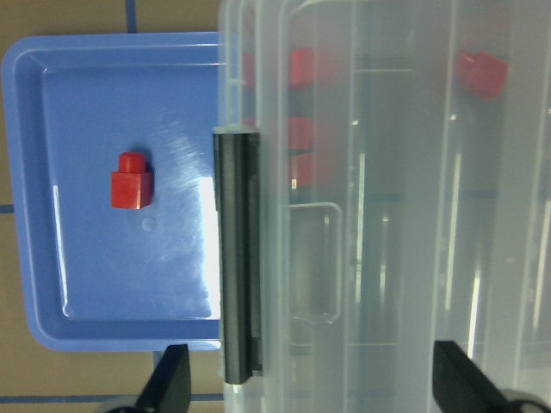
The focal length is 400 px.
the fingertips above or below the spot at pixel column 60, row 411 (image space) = above
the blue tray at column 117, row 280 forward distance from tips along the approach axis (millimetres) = 285
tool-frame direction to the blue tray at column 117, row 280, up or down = down
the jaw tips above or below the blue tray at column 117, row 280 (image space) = below
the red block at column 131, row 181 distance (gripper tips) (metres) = 0.303
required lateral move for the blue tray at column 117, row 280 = left
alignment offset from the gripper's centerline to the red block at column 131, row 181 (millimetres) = left: 162, up: 57
